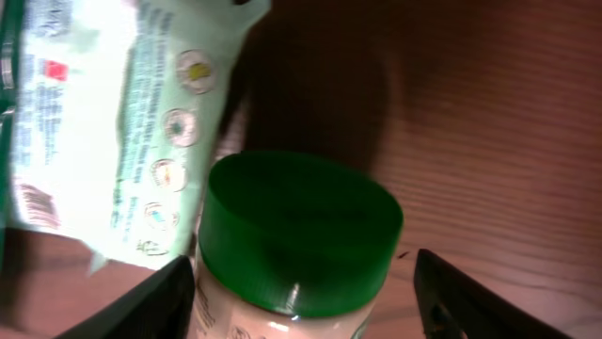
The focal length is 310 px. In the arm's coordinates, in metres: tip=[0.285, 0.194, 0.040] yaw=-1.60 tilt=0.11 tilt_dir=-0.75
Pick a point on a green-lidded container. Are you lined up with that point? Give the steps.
Green-lidded container: pixel (310, 278)
Where the gripper would land: (297, 280)
Offset right in the picture ~ 0.002 m
Offset up in the picture ~ 0.013 m
Picture right, in the arm's axes = (cos(yaw), sin(yaw)) = (cos(-1.60), sin(-1.60)) = (-0.029, -1.000)
Picture up, in the arm's axes = (-sin(yaw), cos(yaw)) = (1.000, -0.029)
Move = offset right * picture right + offset up * picture up = 0.002 * (-0.029, -1.000) + 0.013 * (1.000, -0.029) = (0.013, -0.002) m
Goal = tip + move = (0.285, 0.194) + (0.013, -0.002) = (0.298, 0.192) m
Length of the move = sqrt(0.013**2 + (-0.002)**2) = 0.013 m
Lined up (within 0.02 m)? 0.013 < 0.02, so yes
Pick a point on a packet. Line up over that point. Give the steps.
Packet: pixel (191, 29)
Where the gripper would land: (297, 280)
Offset right in the picture ~ -0.030 m
Offset up in the picture ~ 0.073 m
Picture right, in the arm's axes = (cos(yaw), sin(yaw)) = (cos(-1.60), sin(-1.60)) = (-0.029, -1.000)
Picture up, in the arm's axes = (-sin(yaw), cos(yaw)) = (1.000, -0.029)
Move = offset right * picture right + offset up * picture up = -0.030 * (-0.029, -1.000) + 0.073 * (1.000, -0.029) = (0.074, 0.028) m
Goal = tip + move = (0.285, 0.194) + (0.074, 0.028) = (0.359, 0.222) m
Length of the move = sqrt(0.074**2 + 0.028**2) = 0.079 m
Lined up already (within 0.02 m)? 0.079 >= 0.02, so no
